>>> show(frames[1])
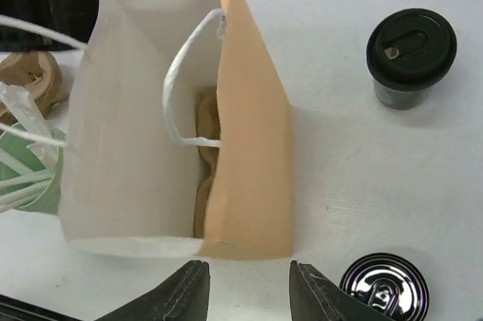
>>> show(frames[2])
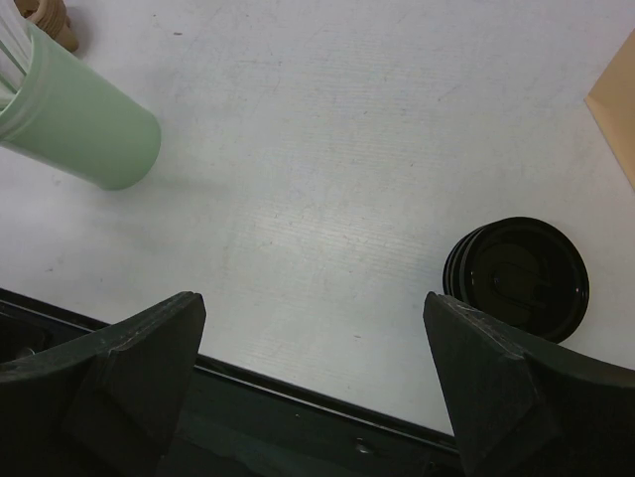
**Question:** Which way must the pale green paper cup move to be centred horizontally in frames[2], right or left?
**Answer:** Right.

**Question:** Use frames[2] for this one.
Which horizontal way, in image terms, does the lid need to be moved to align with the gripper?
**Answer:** Left.

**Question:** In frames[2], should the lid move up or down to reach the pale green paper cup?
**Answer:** Up.

